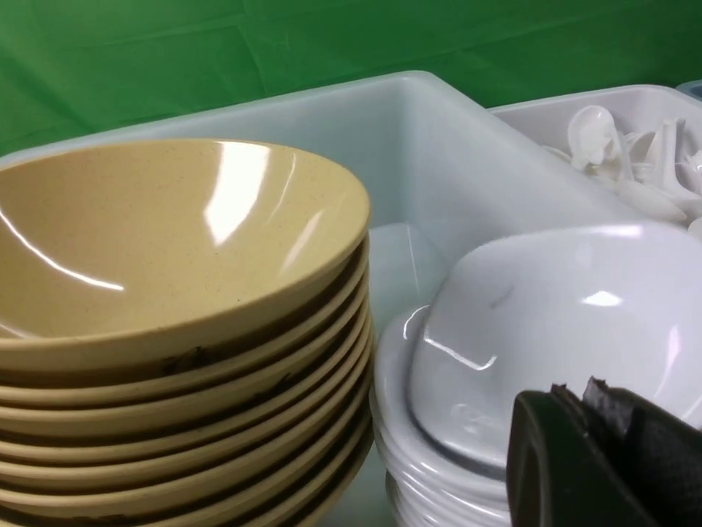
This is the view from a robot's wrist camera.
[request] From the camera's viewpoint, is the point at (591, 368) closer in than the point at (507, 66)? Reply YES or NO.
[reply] YES
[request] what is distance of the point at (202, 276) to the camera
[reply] Its depth is about 0.372 metres.
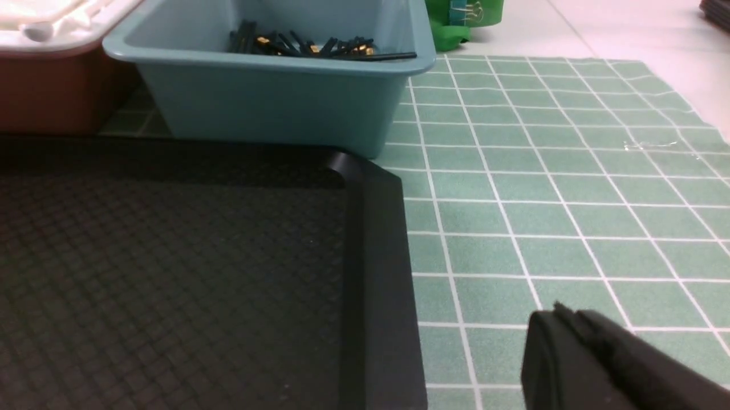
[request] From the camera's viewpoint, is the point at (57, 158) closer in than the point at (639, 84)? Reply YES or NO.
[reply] YES
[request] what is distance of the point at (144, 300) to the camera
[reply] Its depth is about 0.292 metres.
